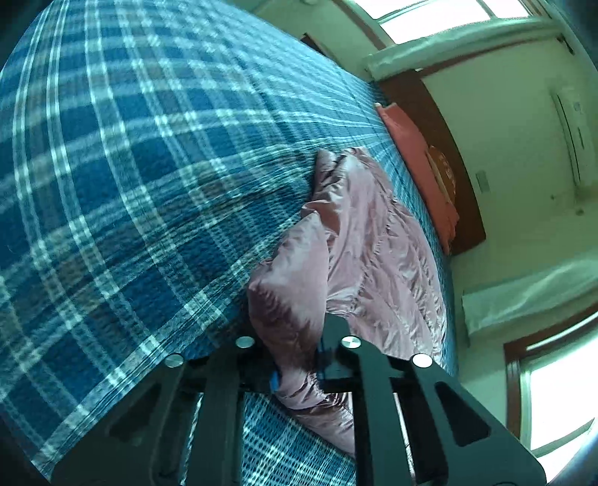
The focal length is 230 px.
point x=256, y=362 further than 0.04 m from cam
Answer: yes
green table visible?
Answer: no
